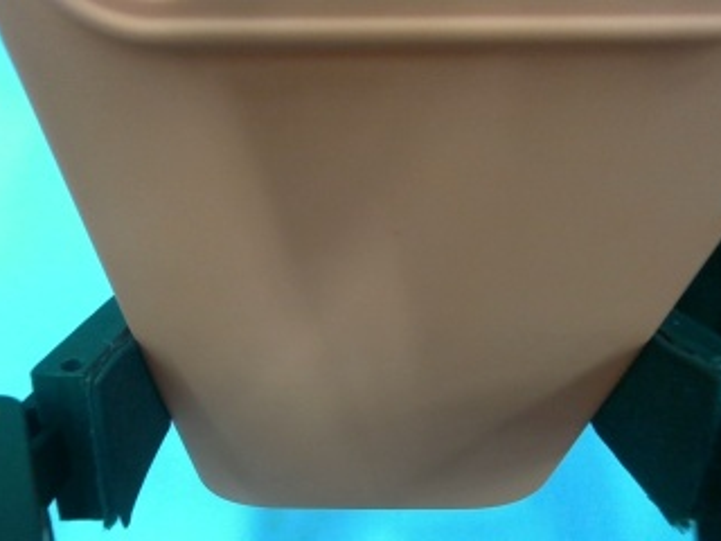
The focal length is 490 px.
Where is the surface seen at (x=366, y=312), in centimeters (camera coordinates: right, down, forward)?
(0.1, 0.5, 6.2)

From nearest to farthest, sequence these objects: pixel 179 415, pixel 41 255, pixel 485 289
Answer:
pixel 485 289
pixel 179 415
pixel 41 255

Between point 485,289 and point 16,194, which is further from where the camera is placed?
point 16,194

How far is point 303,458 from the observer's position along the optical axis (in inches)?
3.63

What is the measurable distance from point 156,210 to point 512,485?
0.090 meters

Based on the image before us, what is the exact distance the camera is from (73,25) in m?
0.037

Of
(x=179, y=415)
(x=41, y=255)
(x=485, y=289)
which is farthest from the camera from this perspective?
(x=41, y=255)

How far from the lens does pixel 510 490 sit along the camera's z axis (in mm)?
104

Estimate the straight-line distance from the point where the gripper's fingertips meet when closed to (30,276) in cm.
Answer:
13.4

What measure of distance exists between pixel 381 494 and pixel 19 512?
0.074 metres

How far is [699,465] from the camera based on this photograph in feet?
0.213

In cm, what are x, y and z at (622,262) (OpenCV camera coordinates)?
(2.9, -0.1, 5.7)

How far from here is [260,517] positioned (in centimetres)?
14.3

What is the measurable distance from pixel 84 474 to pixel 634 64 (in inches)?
3.08

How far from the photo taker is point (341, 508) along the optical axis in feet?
0.361

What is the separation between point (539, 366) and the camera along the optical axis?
0.071 metres

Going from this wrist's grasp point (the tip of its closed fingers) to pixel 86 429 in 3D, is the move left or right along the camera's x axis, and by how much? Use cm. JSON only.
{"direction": "left", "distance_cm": 3.7}

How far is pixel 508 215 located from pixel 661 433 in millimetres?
44

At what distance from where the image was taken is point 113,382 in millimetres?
64

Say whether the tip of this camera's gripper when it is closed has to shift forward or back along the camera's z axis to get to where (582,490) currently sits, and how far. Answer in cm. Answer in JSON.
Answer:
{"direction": "forward", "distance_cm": 3.5}

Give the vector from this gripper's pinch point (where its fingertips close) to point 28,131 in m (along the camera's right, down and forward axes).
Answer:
(-0.140, -0.066, 0.080)

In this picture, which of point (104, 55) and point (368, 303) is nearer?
point (104, 55)

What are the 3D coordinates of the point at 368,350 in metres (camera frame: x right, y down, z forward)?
(0.001, 0.011, 0.068)

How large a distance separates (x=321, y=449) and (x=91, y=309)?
118mm

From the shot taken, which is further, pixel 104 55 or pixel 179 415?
pixel 179 415

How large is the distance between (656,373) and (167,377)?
0.070 meters

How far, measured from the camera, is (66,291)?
16.8 cm
